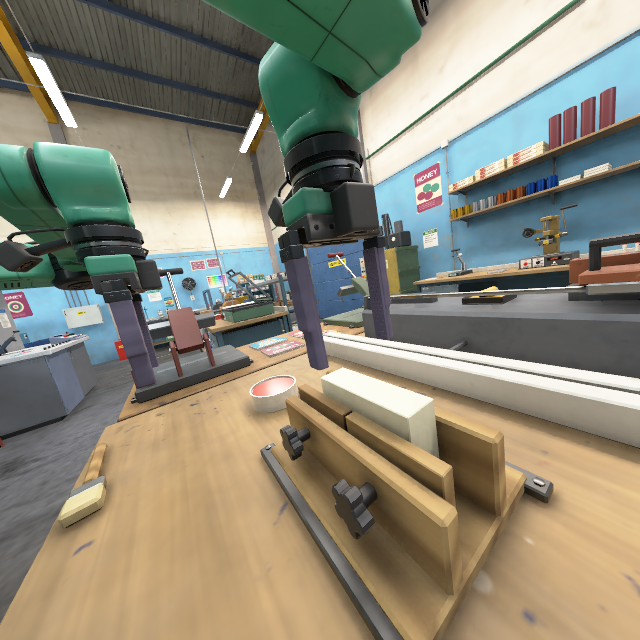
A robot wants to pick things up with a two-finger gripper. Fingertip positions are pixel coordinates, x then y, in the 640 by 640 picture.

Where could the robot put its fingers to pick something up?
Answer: [[79, 483], [110, 469]]

